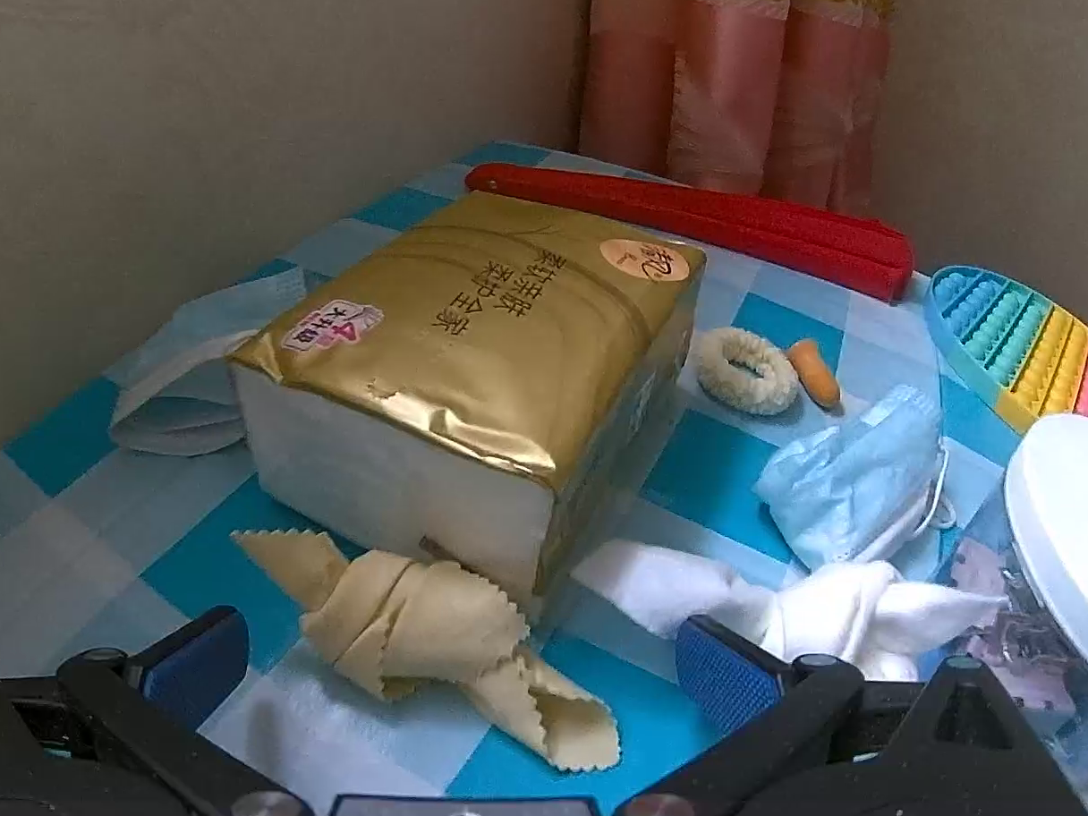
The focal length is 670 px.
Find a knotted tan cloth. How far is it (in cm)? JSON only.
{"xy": [438, 637], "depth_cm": 15.2}
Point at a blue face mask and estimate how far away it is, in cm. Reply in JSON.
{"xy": [858, 475], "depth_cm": 18.4}
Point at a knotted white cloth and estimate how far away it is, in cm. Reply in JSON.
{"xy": [809, 610], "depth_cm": 14.7}
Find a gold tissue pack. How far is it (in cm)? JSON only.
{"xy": [488, 377], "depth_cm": 15.8}
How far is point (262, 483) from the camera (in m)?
0.20
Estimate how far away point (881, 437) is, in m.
0.19
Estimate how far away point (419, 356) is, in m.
0.16
